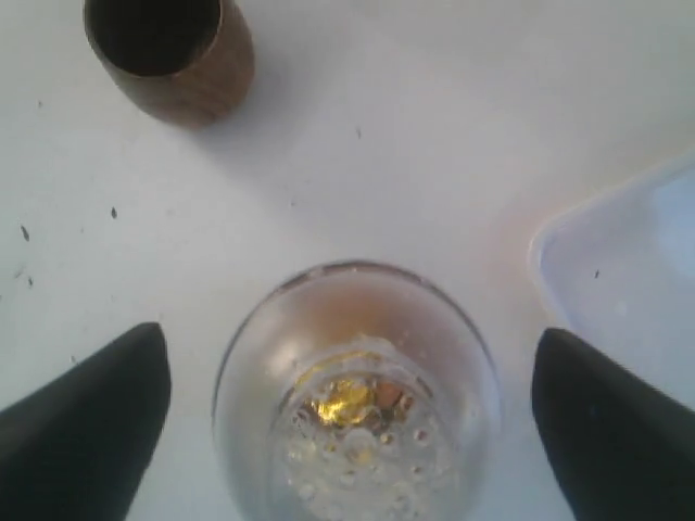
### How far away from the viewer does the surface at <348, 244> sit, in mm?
~307 mm

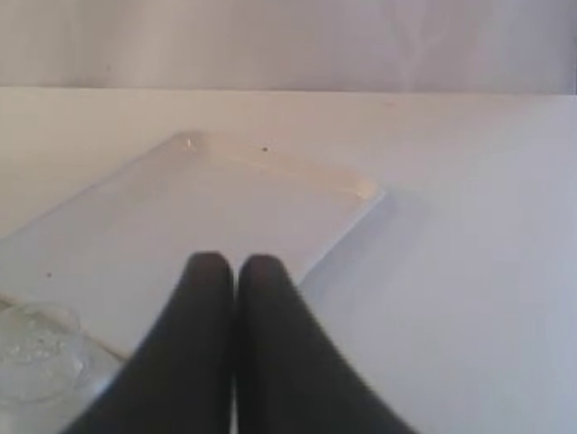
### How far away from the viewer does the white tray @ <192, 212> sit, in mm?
~555 mm

